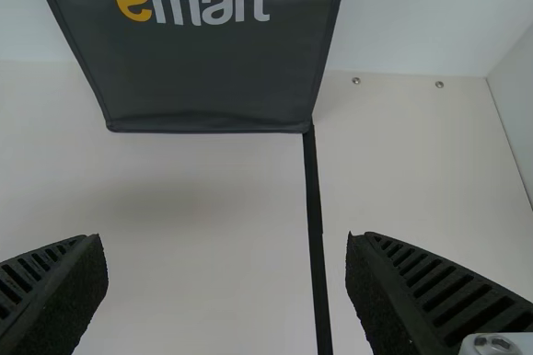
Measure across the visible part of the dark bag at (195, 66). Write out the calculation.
True size ≈ 28.9 cm
Edges: (81, 66), (323, 66)
Size in the image = 323 - 81 = 242 px
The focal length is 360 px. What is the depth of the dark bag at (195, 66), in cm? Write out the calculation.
Distance = focal length · true size / size in the image = 360 · 28.9 / 242 = 43.0 cm
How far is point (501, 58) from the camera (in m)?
0.571
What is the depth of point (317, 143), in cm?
53.2
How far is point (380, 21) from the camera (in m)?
0.518
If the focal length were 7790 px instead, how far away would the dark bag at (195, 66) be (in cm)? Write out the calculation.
Distance = focal length · true size / size in the image = 7790 · 28.9 / 242 = 930.3 cm
